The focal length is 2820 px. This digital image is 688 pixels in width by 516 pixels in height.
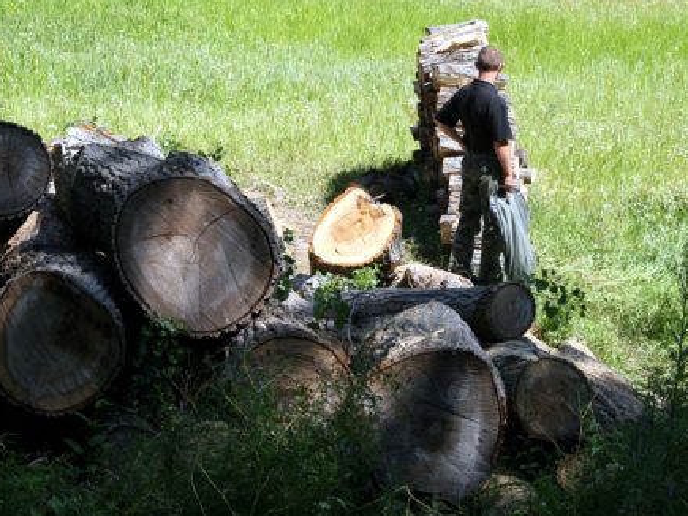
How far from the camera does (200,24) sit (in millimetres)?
41422

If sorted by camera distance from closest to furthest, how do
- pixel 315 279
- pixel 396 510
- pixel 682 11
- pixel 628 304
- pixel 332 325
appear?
pixel 396 510
pixel 332 325
pixel 315 279
pixel 628 304
pixel 682 11

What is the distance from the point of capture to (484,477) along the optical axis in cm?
1202

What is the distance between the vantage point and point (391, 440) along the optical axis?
468 inches

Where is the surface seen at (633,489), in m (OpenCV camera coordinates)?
(1.06, 0.85, 10.40)

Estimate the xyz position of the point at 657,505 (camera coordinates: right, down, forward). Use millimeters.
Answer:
(1158, 915, 10468)

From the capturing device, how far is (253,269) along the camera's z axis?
12.5 meters

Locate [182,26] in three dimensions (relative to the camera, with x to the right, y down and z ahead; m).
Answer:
(-2.36, -3.39, 41.33)

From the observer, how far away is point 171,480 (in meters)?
10.5

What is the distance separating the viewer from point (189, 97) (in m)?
32.5

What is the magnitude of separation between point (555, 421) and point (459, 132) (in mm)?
11087

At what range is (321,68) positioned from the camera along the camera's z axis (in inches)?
1445

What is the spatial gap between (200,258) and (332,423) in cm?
182

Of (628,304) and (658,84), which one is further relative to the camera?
(658,84)

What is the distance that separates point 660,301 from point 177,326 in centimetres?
847

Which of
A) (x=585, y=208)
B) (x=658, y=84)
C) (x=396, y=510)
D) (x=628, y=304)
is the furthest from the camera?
(x=658, y=84)

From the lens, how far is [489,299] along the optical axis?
14.3 m

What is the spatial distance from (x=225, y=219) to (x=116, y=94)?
64.6 ft

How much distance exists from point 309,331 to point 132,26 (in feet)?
95.1

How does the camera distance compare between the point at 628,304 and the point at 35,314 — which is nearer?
the point at 35,314

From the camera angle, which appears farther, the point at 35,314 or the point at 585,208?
the point at 585,208

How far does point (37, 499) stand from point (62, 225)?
3.63 metres

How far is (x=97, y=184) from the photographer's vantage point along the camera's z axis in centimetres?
1317
